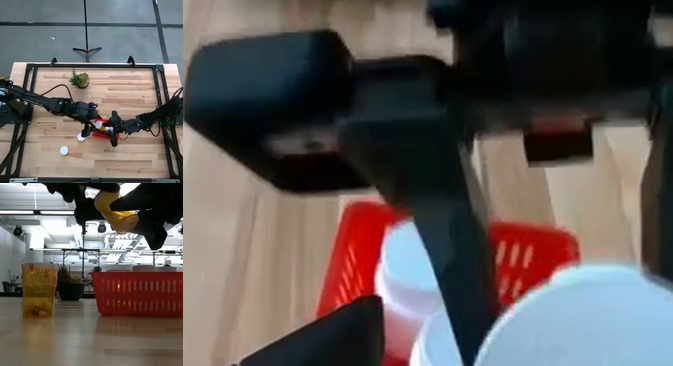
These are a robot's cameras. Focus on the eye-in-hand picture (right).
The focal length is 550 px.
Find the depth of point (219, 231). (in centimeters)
31.7
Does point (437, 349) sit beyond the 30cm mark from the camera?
no
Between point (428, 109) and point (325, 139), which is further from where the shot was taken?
point (325, 139)
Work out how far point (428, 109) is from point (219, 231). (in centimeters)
22.2
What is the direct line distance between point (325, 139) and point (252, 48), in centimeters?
2.9
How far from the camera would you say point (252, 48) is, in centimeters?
14.7
